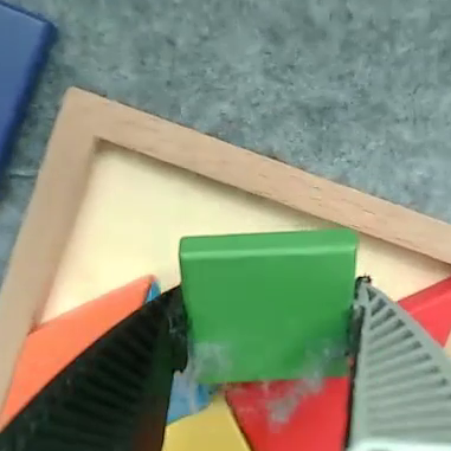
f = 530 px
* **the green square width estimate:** 3.6 cm
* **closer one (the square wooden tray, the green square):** the green square
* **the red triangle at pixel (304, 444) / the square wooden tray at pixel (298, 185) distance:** 6.7 cm
